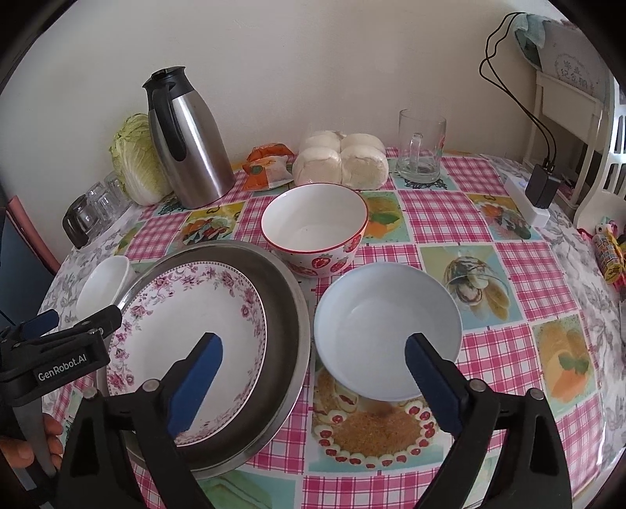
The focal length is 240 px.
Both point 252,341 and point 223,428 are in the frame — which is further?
point 252,341

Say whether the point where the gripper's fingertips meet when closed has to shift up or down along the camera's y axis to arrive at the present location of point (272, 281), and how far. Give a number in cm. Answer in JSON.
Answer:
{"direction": "up", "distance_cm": 2.6}

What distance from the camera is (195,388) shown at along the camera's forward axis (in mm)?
78

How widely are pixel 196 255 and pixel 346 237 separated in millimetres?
177

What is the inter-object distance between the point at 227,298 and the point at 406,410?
195mm

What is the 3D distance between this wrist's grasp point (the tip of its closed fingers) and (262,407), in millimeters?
64

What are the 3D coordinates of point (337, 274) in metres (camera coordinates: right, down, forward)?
(0.029, 0.006, 0.271)

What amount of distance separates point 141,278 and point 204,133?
26.7cm

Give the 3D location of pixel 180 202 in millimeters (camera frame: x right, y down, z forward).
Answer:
(-265, -135, 420)

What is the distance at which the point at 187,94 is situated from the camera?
281 millimetres

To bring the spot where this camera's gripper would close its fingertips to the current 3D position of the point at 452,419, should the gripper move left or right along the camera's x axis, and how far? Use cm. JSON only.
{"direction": "right", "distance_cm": 4.7}

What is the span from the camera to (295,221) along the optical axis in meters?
0.300

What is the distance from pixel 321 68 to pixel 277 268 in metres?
0.446

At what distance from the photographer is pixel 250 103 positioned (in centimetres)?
42.9

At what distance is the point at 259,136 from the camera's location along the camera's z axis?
49.3 centimetres

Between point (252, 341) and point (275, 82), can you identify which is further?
point (275, 82)

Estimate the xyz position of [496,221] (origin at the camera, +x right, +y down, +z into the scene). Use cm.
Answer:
(28.3, -7.4, 28.4)

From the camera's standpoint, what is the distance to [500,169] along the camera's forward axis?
378 millimetres

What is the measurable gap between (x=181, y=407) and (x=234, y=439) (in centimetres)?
8.4

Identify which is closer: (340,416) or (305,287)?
(340,416)

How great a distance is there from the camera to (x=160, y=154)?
1.096 ft

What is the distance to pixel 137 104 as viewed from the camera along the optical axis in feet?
1.247

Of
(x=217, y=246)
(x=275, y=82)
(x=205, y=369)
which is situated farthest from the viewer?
(x=275, y=82)

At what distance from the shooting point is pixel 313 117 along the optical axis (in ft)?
1.505

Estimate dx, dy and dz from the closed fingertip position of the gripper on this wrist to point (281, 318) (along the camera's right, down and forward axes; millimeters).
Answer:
(-25, 1, 51)

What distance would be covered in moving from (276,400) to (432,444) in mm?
139

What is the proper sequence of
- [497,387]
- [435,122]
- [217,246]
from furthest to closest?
1. [435,122]
2. [217,246]
3. [497,387]
